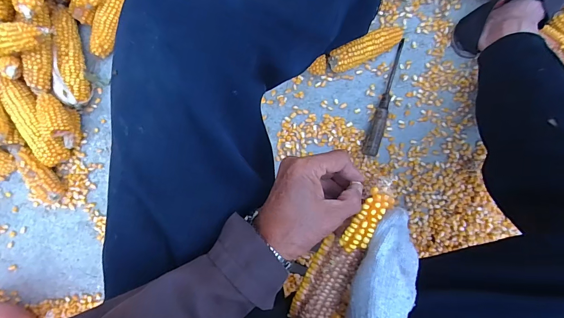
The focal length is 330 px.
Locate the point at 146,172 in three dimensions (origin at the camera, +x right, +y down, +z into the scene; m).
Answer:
(-0.108, 0.011, 0.262)

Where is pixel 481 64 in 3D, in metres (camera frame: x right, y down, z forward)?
(0.334, -0.158, 0.548)

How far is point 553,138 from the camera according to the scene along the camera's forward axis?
1.243 ft

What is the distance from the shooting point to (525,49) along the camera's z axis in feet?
1.56

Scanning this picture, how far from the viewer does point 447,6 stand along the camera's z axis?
616mm

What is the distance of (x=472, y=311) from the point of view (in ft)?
1.08

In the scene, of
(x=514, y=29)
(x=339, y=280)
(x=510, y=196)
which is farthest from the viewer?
(x=514, y=29)

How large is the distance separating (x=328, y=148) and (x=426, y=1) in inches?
13.00

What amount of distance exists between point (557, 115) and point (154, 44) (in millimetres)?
448

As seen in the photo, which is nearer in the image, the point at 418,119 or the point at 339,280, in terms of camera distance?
the point at 339,280

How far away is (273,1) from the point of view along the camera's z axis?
0.31m

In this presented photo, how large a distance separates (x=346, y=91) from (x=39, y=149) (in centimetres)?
57.5

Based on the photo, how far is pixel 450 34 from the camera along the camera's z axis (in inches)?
24.14

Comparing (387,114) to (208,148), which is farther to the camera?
(387,114)

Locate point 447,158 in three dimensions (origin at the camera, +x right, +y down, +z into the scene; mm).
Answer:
(310, -1, 613)

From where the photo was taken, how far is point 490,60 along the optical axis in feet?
1.74

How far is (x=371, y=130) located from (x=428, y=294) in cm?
30.8

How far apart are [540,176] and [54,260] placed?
2.646 feet

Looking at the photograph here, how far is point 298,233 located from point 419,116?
1.476 ft

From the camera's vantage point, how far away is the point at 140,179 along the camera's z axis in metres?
0.26

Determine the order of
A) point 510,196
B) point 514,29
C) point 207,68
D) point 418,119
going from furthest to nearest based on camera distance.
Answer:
point 418,119
point 514,29
point 510,196
point 207,68

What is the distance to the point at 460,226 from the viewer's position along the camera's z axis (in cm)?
59.6

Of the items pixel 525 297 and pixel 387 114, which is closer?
pixel 525 297
